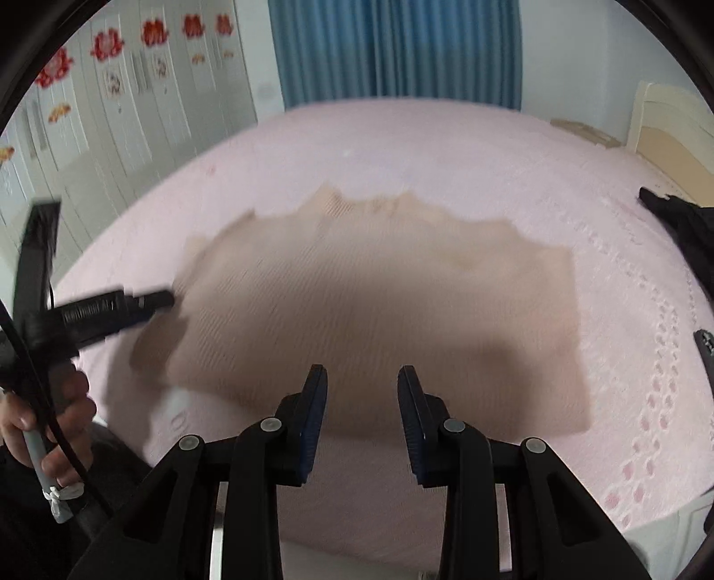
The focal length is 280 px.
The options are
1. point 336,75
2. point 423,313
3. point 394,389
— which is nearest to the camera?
point 394,389

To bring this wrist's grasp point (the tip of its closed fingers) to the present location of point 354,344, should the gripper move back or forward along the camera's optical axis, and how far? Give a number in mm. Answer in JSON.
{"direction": "forward", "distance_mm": 74}

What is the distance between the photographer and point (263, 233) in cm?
31.3

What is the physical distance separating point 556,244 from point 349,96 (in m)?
2.16

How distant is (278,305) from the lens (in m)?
0.23

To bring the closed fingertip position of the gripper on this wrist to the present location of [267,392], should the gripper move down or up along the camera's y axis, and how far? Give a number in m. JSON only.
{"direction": "down", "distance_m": 0.026}

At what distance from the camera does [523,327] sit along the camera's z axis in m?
0.20

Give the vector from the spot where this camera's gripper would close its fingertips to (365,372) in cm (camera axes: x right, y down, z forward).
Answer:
(0.1, 1.0, 5.8)

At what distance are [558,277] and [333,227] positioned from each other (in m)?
0.25

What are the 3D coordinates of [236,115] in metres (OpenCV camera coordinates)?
(-1.055, -1.596, 1.753)

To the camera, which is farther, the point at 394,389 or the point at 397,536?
the point at 394,389

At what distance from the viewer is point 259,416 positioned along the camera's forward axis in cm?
16.8

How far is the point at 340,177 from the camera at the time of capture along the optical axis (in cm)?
42.7

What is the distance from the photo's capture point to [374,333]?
208 millimetres

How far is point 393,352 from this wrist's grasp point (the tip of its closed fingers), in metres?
0.07

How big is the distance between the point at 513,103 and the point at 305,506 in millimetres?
2363

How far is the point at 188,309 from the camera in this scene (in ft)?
0.80

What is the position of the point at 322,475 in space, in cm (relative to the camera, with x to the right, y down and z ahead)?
(-2.3, 10.2, 14.1)

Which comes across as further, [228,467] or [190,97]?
[190,97]

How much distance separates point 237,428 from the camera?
6.43 inches

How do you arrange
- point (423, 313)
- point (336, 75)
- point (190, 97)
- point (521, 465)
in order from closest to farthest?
1. point (521, 465)
2. point (423, 313)
3. point (190, 97)
4. point (336, 75)

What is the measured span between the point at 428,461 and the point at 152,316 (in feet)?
1.00

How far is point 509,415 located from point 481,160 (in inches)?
19.59

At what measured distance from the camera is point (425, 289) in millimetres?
234

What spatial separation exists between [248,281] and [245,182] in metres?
0.33

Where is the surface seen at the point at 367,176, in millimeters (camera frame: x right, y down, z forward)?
(10, -211, 420)

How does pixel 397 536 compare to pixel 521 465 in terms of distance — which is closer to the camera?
pixel 521 465
